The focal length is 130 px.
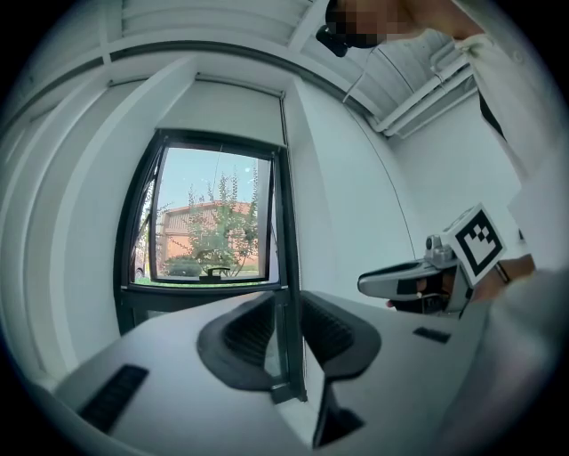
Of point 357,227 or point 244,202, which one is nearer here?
point 357,227

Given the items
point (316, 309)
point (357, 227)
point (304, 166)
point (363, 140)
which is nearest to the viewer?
point (316, 309)

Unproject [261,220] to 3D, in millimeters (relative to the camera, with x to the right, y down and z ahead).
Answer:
(-141, -39, 798)

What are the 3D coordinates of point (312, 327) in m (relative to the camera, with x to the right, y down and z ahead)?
(0.020, 0.075, 0.086)

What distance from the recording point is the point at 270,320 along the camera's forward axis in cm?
9.6

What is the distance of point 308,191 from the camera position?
1.797 ft

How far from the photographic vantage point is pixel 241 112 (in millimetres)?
667

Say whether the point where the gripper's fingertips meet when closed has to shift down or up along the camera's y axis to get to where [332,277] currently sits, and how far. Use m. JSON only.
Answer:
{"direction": "down", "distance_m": 0.106}

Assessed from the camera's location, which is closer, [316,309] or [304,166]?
[316,309]

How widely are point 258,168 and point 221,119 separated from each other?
0.364 metres

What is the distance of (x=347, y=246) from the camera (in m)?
0.421

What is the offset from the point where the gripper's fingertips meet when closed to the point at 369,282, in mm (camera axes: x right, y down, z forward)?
(104, 21, 45)

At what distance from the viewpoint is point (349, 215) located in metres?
0.469

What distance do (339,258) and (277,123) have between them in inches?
35.73

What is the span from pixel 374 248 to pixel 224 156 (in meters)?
0.930

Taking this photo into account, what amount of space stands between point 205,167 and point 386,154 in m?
1.569

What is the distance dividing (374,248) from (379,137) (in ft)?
4.897

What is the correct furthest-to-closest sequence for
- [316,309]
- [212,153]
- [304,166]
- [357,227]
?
[212,153], [304,166], [357,227], [316,309]

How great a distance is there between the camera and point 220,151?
0.699 meters

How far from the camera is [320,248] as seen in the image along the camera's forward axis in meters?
0.465

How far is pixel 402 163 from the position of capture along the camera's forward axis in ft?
4.028

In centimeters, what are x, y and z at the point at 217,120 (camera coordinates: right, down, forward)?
(-37.5, -58.8, 57.9)

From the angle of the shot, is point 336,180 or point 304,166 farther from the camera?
point 304,166

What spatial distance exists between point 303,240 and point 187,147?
825 millimetres

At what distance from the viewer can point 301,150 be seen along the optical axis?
1.995 ft

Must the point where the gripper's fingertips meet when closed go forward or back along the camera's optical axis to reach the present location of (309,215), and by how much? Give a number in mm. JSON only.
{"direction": "forward", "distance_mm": 428}

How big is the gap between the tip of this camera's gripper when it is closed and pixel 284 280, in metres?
0.499
